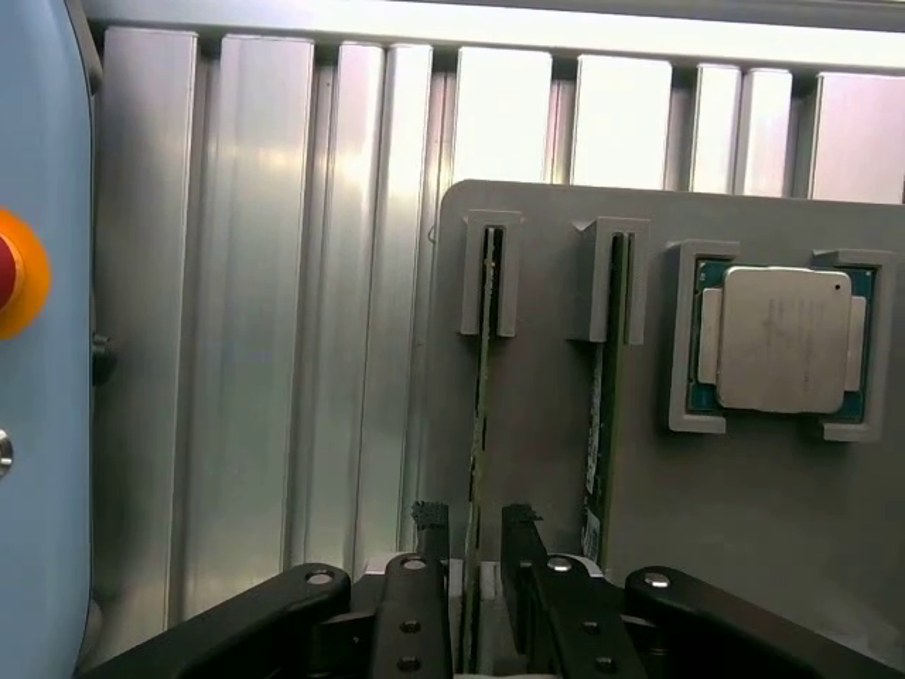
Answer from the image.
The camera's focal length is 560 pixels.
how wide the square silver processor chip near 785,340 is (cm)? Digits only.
3.8
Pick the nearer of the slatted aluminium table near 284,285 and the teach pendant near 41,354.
teach pendant
